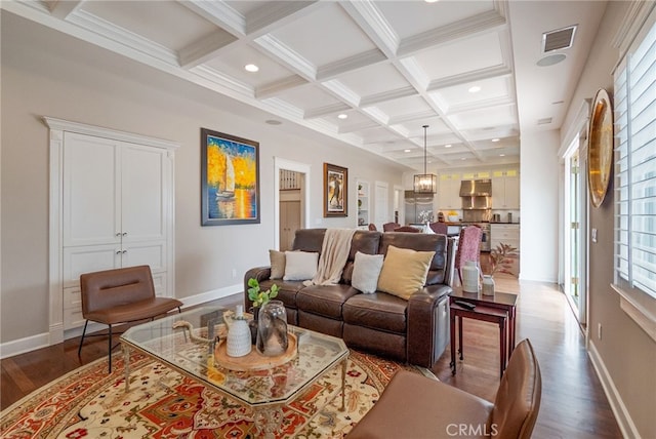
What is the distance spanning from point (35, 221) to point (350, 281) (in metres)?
3.00

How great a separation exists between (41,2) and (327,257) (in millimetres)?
3211

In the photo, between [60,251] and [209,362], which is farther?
[60,251]

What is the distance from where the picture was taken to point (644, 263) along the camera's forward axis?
1.54 metres

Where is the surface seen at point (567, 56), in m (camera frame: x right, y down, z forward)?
(2.21, -1.50, 2.79)

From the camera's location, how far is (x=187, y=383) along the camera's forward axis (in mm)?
2135

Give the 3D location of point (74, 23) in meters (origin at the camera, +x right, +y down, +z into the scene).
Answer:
(-2.09, -1.62, 2.49)

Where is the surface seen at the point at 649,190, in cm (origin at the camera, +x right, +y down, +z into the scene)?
(158, -14, 149)

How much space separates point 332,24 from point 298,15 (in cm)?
42

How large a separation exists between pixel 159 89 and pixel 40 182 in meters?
1.54

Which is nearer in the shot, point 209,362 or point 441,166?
point 209,362

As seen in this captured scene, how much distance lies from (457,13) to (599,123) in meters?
1.41

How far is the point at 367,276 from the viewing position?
9.49 feet

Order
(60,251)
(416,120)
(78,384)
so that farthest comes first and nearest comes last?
1. (416,120)
2. (60,251)
3. (78,384)

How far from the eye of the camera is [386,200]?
9.16 metres

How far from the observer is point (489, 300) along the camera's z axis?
2.26 metres

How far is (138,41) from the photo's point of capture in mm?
2861

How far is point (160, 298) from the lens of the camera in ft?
9.65

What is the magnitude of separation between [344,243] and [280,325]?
174cm

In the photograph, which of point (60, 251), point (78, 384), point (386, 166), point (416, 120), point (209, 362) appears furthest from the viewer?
point (386, 166)

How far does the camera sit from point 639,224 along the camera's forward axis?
1594 millimetres

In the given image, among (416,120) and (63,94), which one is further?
(416,120)

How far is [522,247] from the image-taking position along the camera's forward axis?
5434mm
